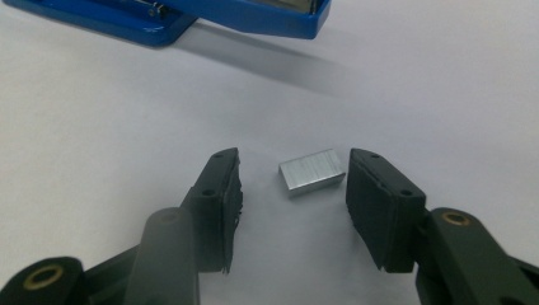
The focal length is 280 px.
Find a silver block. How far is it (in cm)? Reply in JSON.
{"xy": [312, 172], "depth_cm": 11.0}
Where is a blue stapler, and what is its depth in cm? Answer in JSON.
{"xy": [149, 22], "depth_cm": 15.4}
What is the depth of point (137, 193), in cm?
11.3
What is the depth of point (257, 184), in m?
0.12
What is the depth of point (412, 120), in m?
0.13
